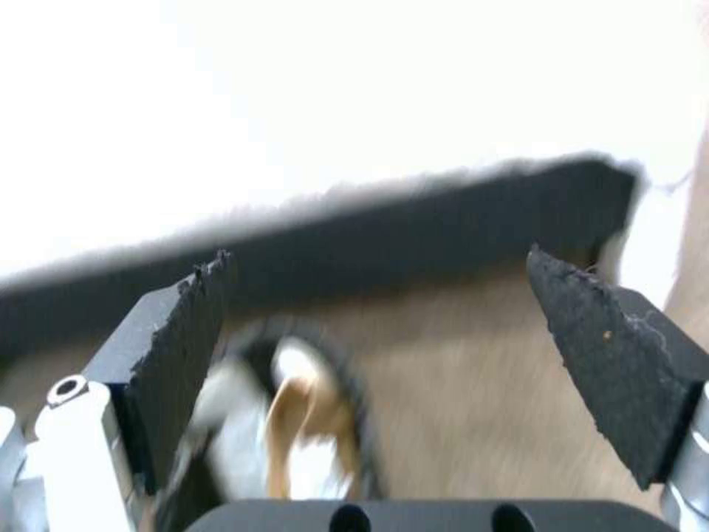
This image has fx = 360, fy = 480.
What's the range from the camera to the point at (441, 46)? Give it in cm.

52.5cm

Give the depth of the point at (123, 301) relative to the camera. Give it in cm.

82.1cm

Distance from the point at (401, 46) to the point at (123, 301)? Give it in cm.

73.5cm

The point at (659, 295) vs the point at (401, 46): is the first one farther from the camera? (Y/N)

Y

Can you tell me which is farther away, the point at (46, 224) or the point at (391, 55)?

the point at (46, 224)

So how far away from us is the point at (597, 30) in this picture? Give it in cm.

49.2cm

